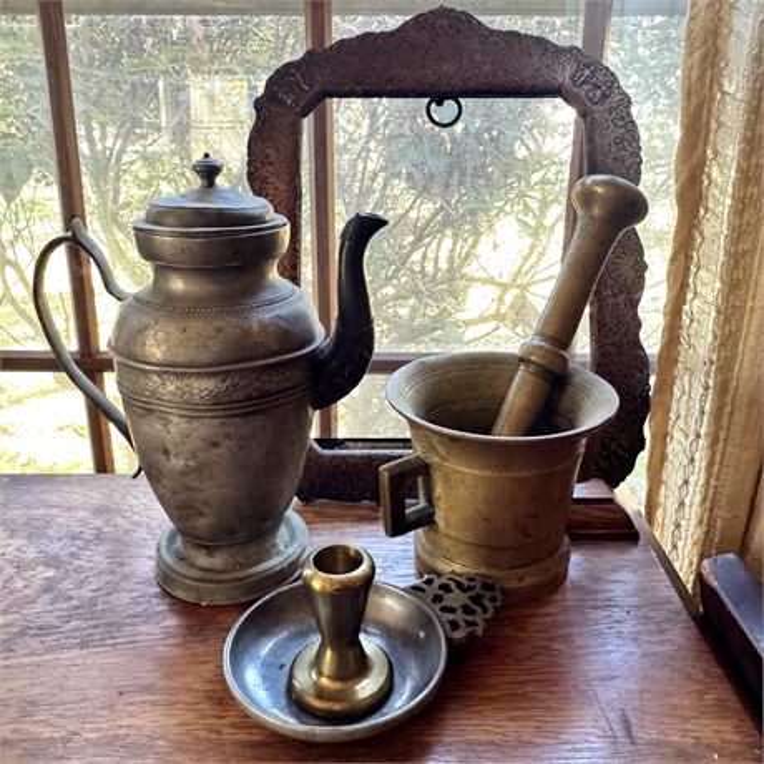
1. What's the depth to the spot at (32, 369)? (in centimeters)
105.0 cm
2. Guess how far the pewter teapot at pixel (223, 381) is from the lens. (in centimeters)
66.1 cm
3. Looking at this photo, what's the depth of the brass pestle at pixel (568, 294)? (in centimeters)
71.9 cm
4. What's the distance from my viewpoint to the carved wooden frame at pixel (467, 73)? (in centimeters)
78.8 cm
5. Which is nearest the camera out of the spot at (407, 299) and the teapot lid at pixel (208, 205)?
the teapot lid at pixel (208, 205)
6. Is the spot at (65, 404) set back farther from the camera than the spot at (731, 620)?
yep
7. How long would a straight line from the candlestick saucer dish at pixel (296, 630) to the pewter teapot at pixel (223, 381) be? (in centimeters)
15.6 cm
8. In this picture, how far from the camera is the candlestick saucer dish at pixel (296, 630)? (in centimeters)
70.2 cm
